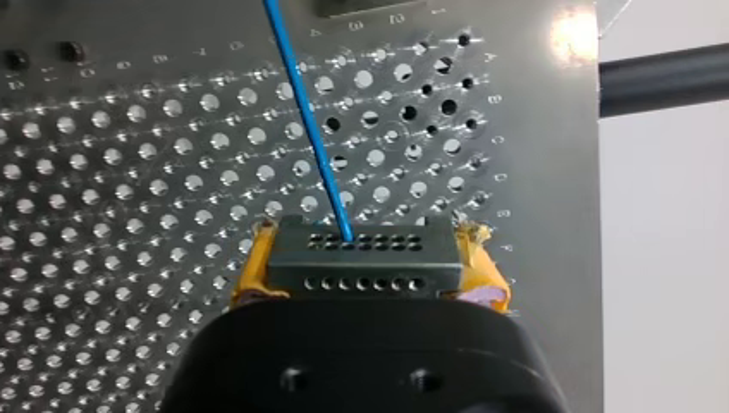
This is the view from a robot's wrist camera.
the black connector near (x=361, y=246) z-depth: 11.8cm
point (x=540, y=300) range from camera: 31.2cm
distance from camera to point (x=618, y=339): 33.5cm
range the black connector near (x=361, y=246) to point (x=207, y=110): 18.7cm
